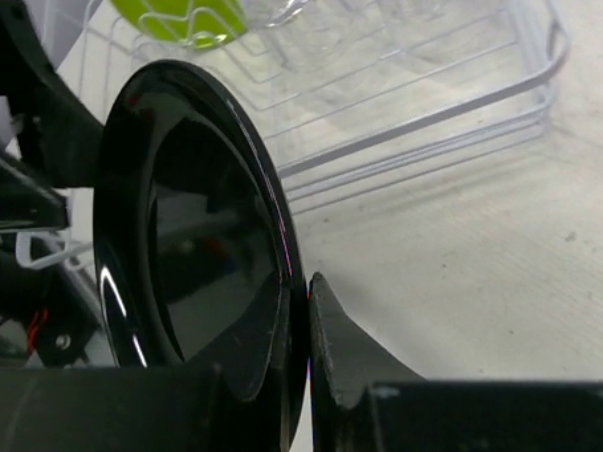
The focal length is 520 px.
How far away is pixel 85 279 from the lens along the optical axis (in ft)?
1.72

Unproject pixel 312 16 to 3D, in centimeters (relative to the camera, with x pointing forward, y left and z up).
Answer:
(34.5, -0.7, 14.1)

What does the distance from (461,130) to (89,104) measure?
17.86 inches

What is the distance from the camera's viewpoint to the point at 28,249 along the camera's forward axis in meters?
0.54

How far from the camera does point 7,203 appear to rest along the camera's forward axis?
20.0 centimetres

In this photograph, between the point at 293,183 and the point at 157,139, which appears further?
the point at 293,183

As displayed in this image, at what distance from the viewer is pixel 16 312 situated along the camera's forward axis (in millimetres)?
516

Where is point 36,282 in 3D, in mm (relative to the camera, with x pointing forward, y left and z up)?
(522, 266, -57)

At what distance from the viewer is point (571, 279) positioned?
0.31m

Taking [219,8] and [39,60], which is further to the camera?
[219,8]

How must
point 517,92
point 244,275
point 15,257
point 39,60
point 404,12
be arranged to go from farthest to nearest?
point 15,257
point 404,12
point 39,60
point 517,92
point 244,275

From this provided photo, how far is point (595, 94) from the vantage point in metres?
0.33

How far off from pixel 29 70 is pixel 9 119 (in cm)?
3.2

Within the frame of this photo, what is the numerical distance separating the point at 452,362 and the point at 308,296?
0.748 feet

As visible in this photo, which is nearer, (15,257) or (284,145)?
(284,145)

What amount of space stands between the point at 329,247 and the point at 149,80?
23.4cm

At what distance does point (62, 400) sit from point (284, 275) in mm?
99

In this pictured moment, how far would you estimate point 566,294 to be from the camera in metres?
0.31

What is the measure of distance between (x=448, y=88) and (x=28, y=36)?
277 mm

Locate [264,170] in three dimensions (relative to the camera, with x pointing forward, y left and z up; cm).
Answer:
(13.6, 1.0, 1.5)

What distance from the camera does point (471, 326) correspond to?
0.33 metres

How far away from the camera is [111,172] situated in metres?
0.23

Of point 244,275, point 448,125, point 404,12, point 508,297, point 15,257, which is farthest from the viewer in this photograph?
point 15,257
